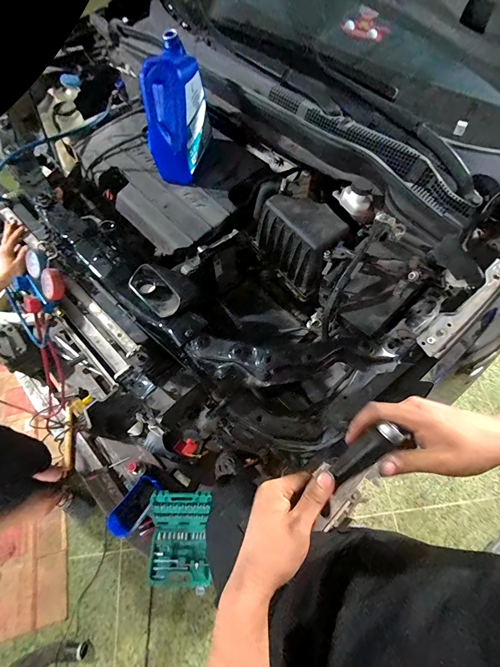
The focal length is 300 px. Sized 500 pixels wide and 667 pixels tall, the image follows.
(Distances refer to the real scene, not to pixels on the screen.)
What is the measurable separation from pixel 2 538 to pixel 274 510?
6.205 ft

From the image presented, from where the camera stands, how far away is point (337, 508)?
137.5 centimetres

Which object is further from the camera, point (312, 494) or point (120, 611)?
point (120, 611)

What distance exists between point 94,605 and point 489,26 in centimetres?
232.1

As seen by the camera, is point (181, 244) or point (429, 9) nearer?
point (429, 9)

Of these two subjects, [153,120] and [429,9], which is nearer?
[429,9]

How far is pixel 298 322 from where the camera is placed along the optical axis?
869mm

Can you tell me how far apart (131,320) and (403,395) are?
68.0 centimetres

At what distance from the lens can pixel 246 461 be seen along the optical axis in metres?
1.323

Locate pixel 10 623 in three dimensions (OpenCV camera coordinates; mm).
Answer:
(-1114, 1349, 1412)

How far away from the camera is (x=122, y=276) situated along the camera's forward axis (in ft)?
2.315

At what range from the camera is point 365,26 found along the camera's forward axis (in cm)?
82.4

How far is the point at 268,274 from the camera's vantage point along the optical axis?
882mm

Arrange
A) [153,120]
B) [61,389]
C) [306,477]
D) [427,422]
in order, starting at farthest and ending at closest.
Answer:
[61,389] → [153,120] → [306,477] → [427,422]

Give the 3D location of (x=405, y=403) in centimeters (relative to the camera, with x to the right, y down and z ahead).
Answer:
(16.7, 7.5, 32.6)

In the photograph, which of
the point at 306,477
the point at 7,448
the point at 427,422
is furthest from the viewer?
the point at 7,448

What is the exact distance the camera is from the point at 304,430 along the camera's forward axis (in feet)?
2.512

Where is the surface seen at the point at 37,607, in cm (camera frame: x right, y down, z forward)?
(-100.8, 129.5, 143.8)

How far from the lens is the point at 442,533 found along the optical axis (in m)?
1.643

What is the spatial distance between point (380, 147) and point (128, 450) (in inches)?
57.15

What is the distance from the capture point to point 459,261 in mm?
652

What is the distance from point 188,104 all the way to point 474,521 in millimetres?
2340

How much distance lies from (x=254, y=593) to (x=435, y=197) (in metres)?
0.806
